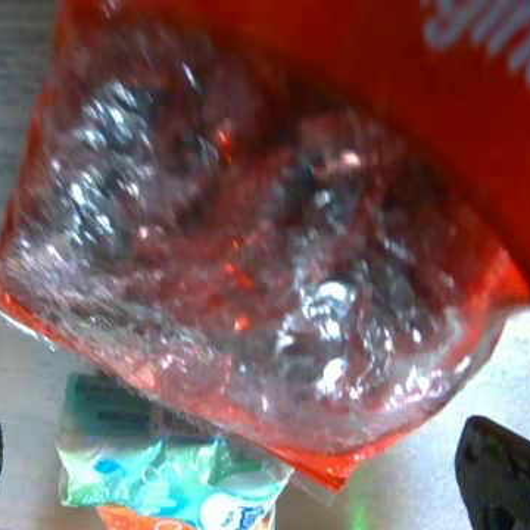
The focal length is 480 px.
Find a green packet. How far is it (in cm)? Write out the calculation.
Pixel: (145, 464)
Endpoints: (61, 437), (288, 476)
Size in the image = sqrt((288 - 61)^2 + (476 - 437)^2) = 230 px
Real size ≈ 6.8 cm
Depth = focal length * real size / size in the image = 480 * 6.8 / 230 = 14.2 cm
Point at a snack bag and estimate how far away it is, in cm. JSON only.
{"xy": [330, 175], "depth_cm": 5.9}
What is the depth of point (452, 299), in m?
0.066
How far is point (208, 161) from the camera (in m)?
0.063
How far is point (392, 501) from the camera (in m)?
0.207
